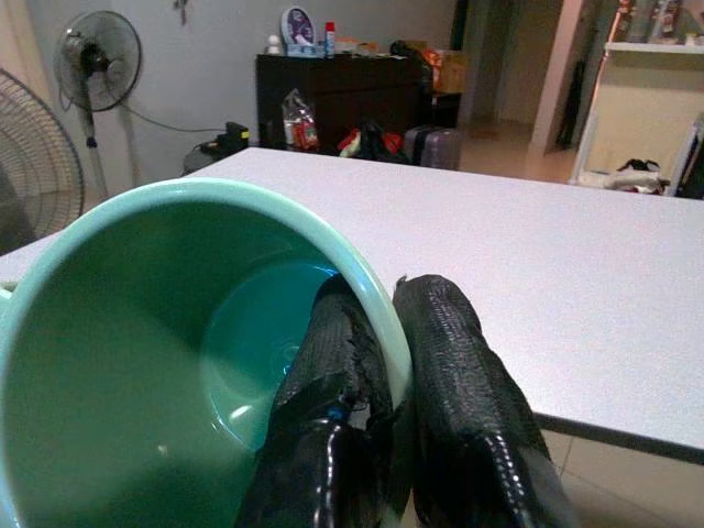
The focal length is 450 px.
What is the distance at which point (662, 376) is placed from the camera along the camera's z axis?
34.2cm

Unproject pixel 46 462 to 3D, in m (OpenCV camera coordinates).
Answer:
(-0.059, 0.039, 0.086)

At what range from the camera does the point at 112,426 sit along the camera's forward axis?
0.104m

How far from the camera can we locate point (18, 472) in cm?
8.1

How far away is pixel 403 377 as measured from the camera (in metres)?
0.069

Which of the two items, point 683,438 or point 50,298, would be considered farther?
point 683,438

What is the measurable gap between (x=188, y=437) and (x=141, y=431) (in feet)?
0.043

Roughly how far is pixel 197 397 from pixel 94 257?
0.059 metres

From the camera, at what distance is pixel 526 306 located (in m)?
0.425

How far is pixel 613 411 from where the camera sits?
0.312 metres

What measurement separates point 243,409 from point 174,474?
0.083 feet

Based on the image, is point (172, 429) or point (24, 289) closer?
point (24, 289)

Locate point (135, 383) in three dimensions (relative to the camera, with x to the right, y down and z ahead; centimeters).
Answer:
(-5.6, 3.2, 11.5)

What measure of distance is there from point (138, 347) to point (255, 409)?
37 mm

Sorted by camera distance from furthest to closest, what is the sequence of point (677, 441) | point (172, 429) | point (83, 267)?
point (677, 441) > point (172, 429) > point (83, 267)

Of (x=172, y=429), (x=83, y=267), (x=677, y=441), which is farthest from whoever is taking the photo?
(x=677, y=441)

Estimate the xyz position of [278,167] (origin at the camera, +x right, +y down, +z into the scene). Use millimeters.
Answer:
(-138, -174, 837)

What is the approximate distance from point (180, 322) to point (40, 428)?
4.4 cm

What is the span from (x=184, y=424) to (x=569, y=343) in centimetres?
34.5

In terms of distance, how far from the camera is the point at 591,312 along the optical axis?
417 mm

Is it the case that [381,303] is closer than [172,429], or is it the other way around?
[381,303]

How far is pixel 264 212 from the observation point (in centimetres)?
7.6

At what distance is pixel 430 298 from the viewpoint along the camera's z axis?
0.076 m
